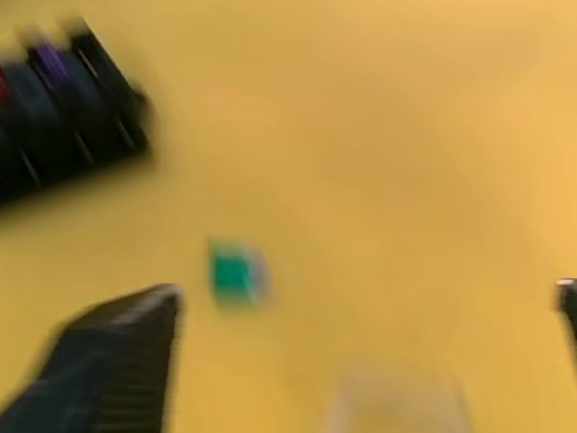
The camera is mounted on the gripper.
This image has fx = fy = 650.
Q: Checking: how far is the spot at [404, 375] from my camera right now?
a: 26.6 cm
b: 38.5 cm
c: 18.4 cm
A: c
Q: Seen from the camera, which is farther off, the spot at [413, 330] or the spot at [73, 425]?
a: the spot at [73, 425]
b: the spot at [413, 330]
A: b
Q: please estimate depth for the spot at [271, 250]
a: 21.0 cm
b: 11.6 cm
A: a
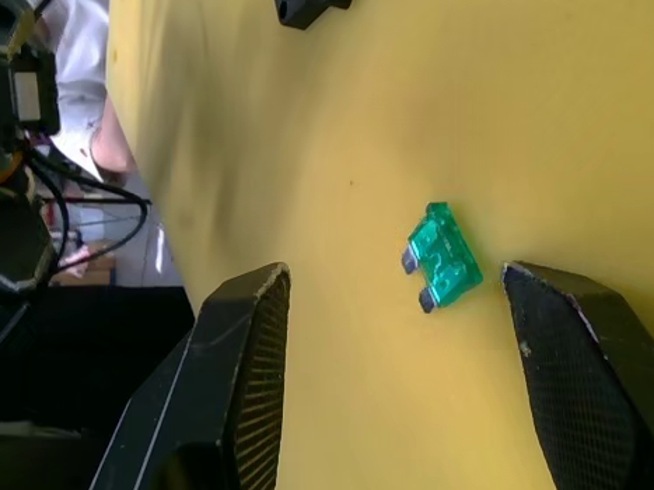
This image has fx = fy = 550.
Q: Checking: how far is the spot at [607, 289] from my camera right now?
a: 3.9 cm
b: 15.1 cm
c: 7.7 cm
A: c
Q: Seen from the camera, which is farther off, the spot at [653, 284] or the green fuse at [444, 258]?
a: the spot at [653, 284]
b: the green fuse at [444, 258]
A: b
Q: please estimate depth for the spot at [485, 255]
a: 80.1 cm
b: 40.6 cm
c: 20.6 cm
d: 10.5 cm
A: d
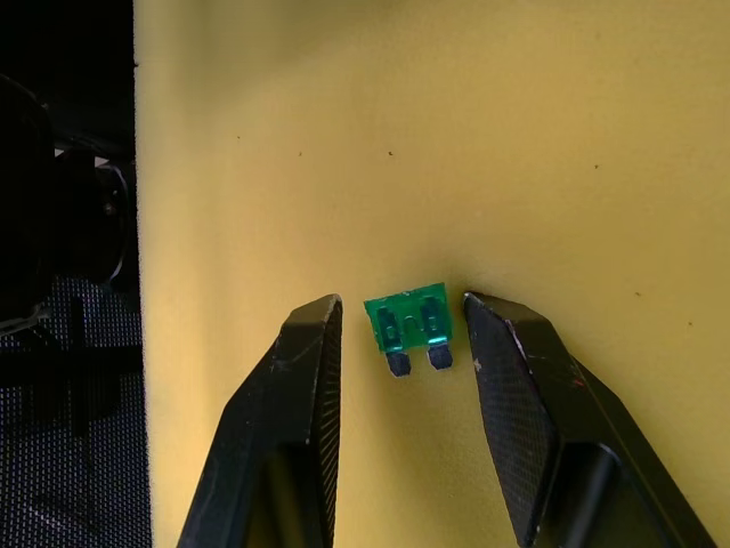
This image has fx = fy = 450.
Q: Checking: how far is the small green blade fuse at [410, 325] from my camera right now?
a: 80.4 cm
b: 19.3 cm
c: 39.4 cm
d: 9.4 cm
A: d
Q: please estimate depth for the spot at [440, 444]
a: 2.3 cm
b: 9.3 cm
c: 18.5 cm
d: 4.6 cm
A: b
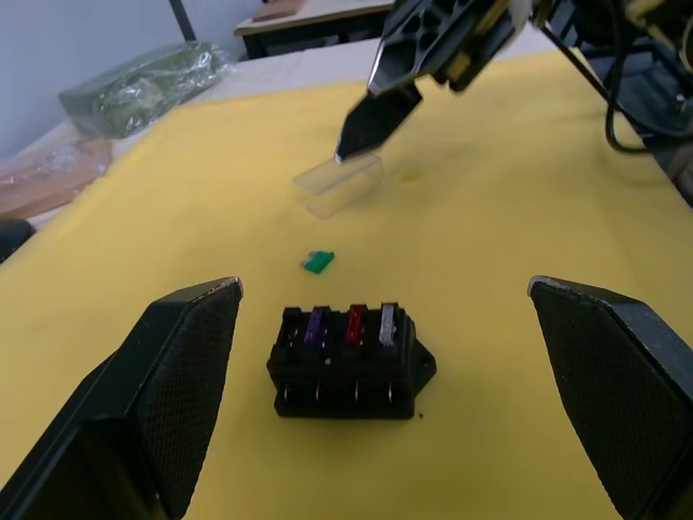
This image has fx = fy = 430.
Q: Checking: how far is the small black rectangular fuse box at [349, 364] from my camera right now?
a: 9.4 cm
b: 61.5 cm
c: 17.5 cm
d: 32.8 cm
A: c
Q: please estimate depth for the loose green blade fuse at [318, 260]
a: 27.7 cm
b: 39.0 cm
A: a
